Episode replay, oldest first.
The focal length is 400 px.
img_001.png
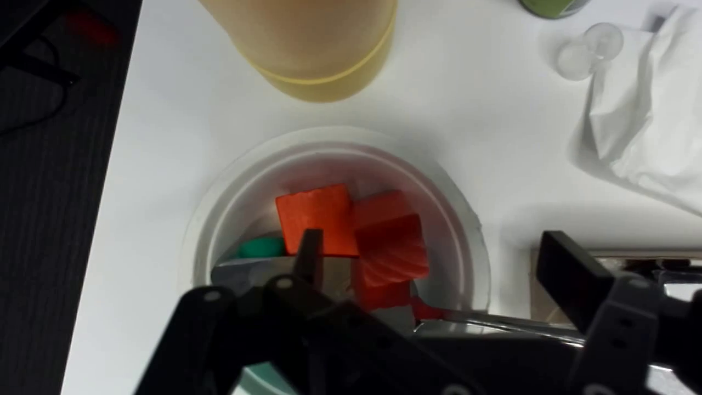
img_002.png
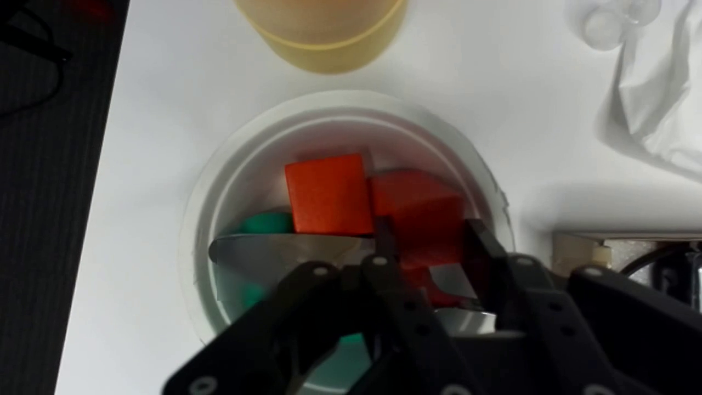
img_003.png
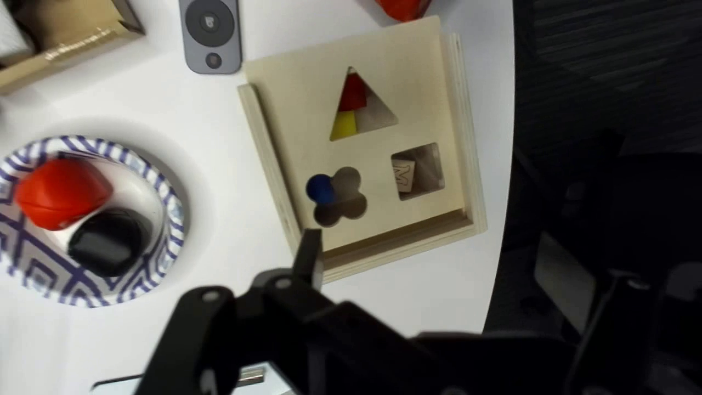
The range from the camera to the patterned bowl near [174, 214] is 13.6 inches.
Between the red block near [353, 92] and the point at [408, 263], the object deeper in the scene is the point at [408, 263].
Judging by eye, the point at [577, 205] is 35.2 inches from the camera.
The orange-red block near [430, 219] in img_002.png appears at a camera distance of 6.3 inches.
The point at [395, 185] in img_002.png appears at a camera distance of 7.3 inches.
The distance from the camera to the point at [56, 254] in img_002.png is 43.0 inches.
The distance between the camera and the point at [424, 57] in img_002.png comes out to 9.4 inches.
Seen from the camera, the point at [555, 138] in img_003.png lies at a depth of 50.4 inches.
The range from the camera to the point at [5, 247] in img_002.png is 43.3 inches.
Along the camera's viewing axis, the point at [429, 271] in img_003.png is 18.0 inches out.
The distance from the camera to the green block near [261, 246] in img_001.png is 8.8 inches.
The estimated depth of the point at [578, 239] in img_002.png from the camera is 8.1 inches.
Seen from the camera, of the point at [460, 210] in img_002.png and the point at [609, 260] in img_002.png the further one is the point at [609, 260] in img_002.png.
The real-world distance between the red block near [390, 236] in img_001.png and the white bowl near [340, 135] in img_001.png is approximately 2.2 inches.
